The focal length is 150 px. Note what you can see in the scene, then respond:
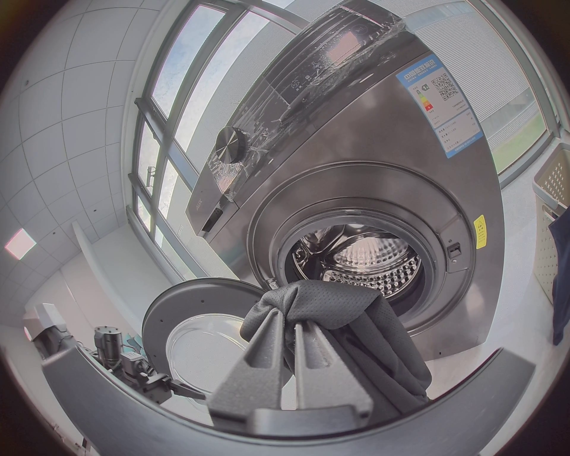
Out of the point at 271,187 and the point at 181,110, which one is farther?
the point at 181,110

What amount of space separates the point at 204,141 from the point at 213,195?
1278 mm

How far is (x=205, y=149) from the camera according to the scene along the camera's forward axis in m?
1.23

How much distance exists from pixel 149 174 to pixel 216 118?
1573mm

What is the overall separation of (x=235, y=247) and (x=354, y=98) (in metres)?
0.37

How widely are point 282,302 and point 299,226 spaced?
7.37 inches

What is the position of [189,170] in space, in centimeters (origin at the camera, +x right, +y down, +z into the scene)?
(-96.9, -57.3, 134.8)

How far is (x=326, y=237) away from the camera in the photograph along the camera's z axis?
601 mm

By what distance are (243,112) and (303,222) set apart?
201mm

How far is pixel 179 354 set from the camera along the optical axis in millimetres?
271

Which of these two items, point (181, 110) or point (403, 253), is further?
point (181, 110)

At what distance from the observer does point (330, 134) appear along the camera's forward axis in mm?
167

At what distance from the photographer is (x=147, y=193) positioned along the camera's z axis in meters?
2.14

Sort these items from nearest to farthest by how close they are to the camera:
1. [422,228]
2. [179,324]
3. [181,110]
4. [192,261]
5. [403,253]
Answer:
1. [422,228]
2. [179,324]
3. [403,253]
4. [181,110]
5. [192,261]

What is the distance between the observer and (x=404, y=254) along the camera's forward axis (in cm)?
46.3

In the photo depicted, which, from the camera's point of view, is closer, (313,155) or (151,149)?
(313,155)

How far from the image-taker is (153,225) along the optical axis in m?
2.56

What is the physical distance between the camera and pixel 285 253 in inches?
12.05

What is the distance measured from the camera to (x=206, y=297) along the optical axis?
0.32 m

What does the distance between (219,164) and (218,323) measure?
1.150 ft

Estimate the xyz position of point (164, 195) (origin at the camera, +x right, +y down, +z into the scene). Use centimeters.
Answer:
(-179.8, -47.2, 189.7)

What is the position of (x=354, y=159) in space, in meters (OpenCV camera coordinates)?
(0.086, -0.084, 0.172)

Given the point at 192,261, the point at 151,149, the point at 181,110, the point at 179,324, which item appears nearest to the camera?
the point at 179,324
